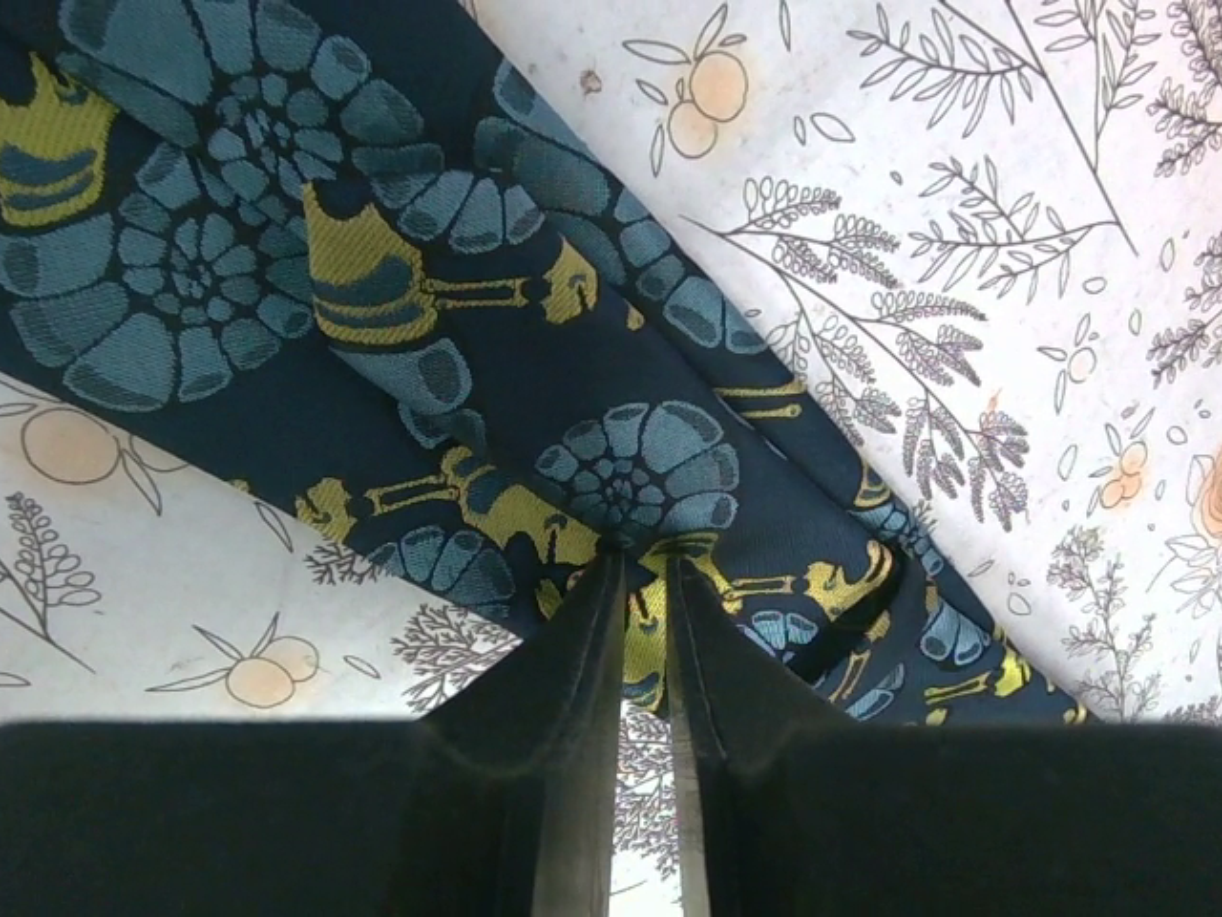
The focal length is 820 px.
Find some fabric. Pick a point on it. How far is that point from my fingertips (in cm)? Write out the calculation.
Where the fingertips would meet: pixel (647, 571), depth ≈ 14.9 cm
Fabric: pixel (275, 220), depth ≈ 10.9 cm
Forward = object depth - fingertip depth = 10.9 - 14.9 = -4.0 cm
Right of the fingertips ≈ -4.9 cm
Down from the fingertips ≈ -5.2 cm
Distance = sqrt(forward^2 + right^2 + down^2) = sqrt((-4.0)^2 + (-4.9)^2 + (-5.2)^2) = 8.2 cm
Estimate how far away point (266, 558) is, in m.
0.13
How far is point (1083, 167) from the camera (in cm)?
15.8
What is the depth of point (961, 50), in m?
0.14
